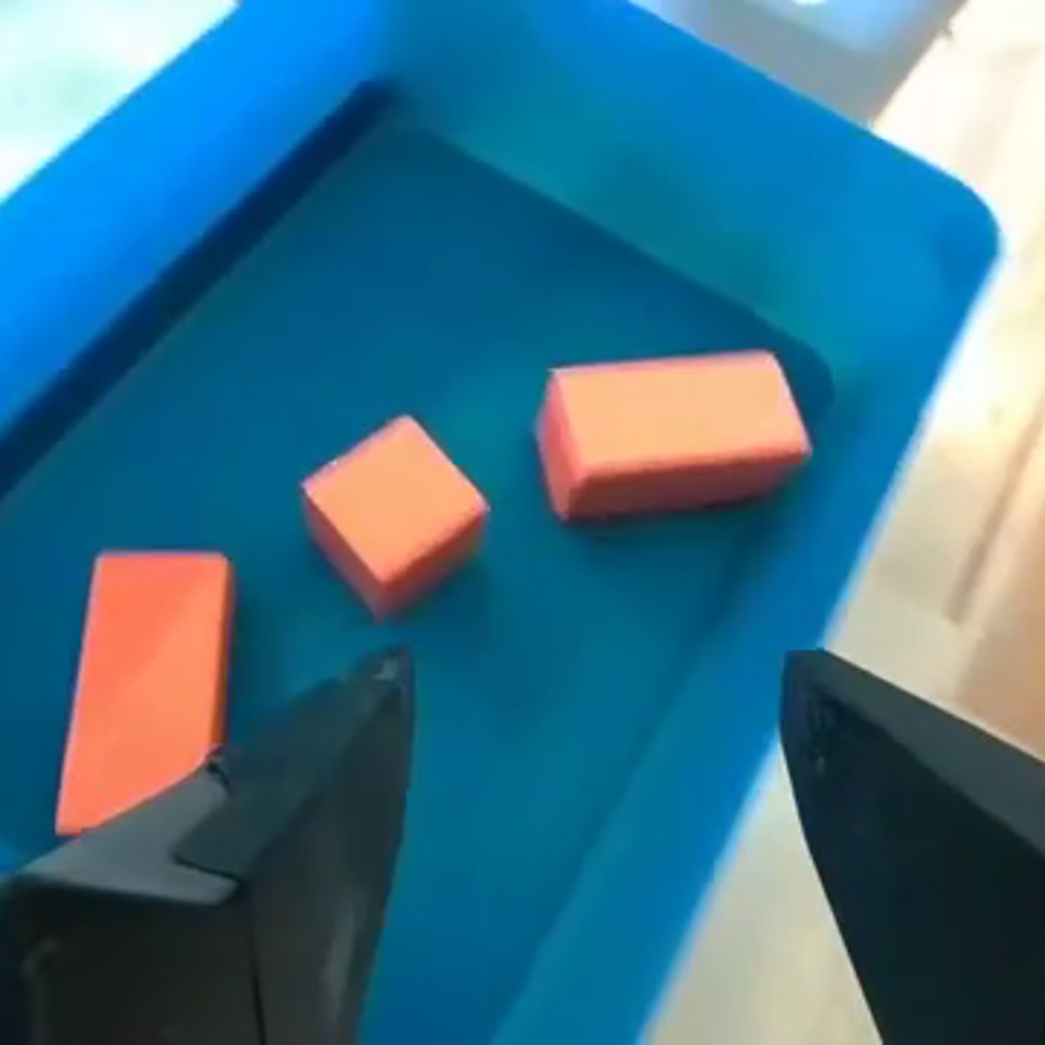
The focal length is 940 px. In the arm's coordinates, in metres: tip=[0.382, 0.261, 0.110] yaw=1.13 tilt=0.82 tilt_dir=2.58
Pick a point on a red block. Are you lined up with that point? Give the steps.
Red block: at (669, 433)
Where the gripper would land, going straight down: (511, 846)
Gap right in the image ≈ 0.035 m
Gap up in the image ≈ 0.093 m
Image right, in the arm's axes = (cos(yaw), sin(yaw)) = (cos(1.13), sin(1.13)) = (0.427, 0.904)
Image up, in the arm's axes = (-sin(yaw), cos(yaw)) = (-0.904, 0.427)
Move = gap right × image right + gap up × image up = 0.035 × (0.427, 0.904) + 0.093 × (-0.904, 0.427) = (-0.069, 0.071) m
Goal = tip + move = (0.382, 0.261) + (-0.069, 0.071) = (0.313, 0.332) m
Distance to move = √((-0.069)² + 0.071²) = 0.099 m
Lined up (within 0.02 m)? 0.099 ≥ 0.02, so no
